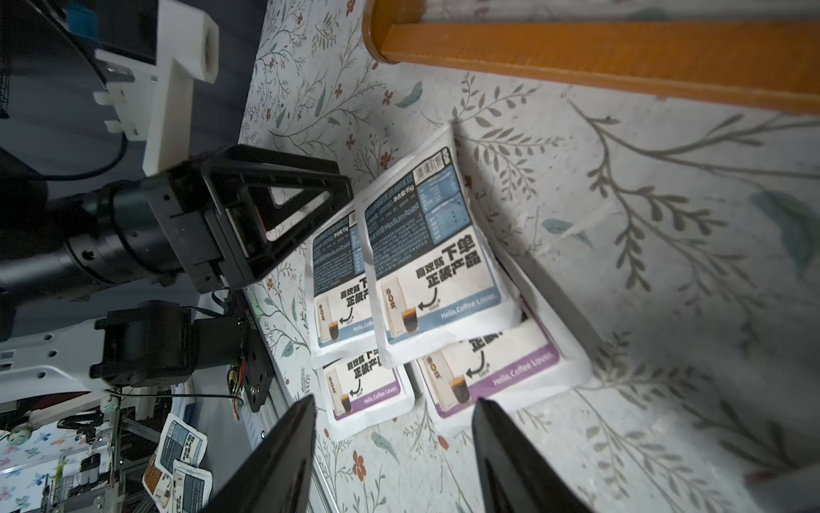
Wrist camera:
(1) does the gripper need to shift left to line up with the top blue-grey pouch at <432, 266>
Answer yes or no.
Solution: No.
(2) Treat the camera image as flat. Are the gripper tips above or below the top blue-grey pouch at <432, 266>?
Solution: Below.
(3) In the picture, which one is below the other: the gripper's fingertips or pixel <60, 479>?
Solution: Pixel <60, 479>.
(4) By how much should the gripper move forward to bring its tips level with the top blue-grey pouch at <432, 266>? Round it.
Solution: Around 0.08 meters.
